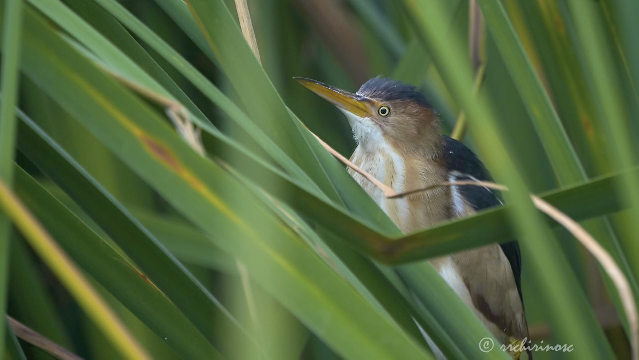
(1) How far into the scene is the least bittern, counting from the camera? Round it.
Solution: About 20 in
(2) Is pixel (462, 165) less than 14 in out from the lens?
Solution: No
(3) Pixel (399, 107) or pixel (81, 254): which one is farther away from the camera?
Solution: Pixel (399, 107)
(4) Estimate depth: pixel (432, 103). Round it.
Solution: About 20 in
